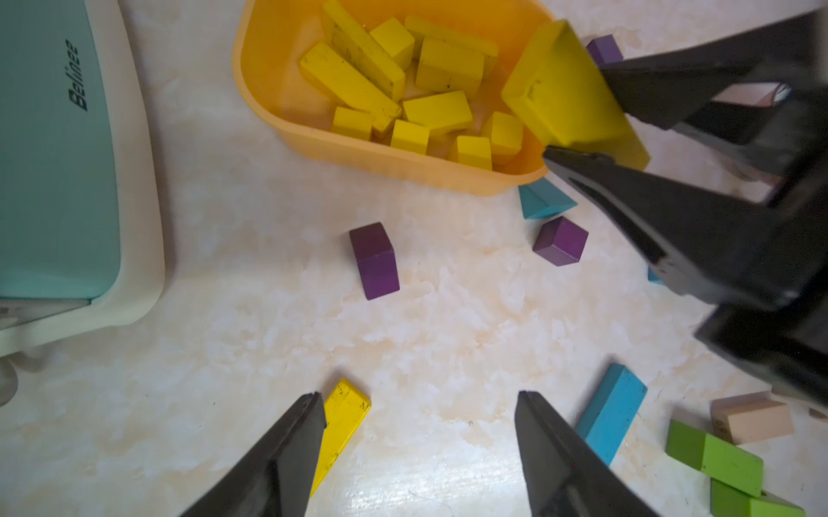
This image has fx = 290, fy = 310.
What is the depth value of the purple wooden block at (369, 238)?
A. 23.6 cm
B. 16.1 cm
C. 51.0 cm
D. 34.7 cm
A
Longest side of the purple wooden block at (369, 238) — how long?
A. 5.6 cm
B. 21.4 cm
C. 10.9 cm
D. 41.8 cm
A
How far does the orange-yellow plastic tub at (280, 29) lie from the point of view of this shot?
A. 42.5 cm
B. 23.5 cm
B
